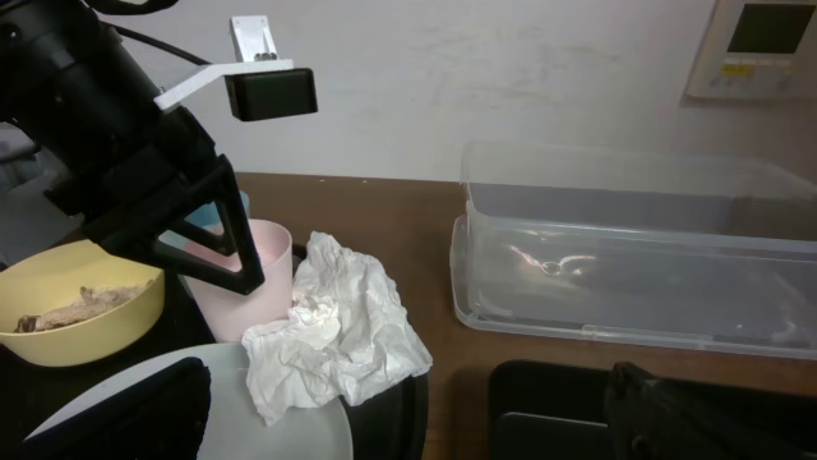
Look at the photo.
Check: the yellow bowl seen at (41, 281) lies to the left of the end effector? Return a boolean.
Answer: True
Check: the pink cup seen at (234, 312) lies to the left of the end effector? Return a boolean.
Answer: True
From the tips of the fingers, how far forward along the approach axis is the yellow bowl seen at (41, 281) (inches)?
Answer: Approx. 8.5 inches.
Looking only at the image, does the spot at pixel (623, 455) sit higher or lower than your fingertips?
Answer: Lower.
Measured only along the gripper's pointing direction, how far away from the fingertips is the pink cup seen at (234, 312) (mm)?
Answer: Approx. 157 millimetres.
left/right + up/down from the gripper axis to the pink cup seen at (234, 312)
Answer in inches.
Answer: Left by 4.6 inches, down by 3.8 inches.
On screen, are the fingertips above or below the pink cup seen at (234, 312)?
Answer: Below.
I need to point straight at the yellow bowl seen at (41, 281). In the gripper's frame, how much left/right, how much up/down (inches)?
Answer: Left by 11.8 inches, down by 4.3 inches.
